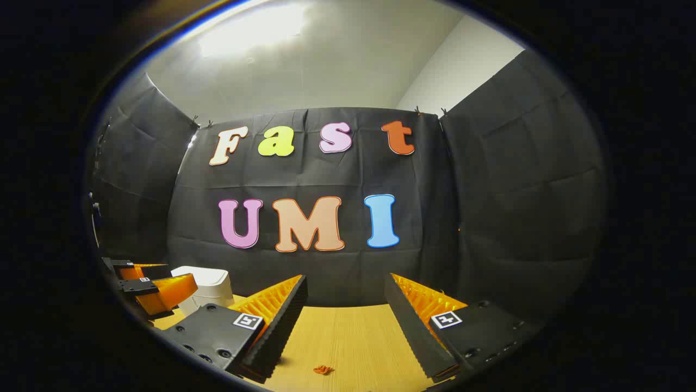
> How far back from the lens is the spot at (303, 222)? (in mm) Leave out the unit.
849
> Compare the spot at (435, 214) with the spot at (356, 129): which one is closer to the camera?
spot at (435, 214)
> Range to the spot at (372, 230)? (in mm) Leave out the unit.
841
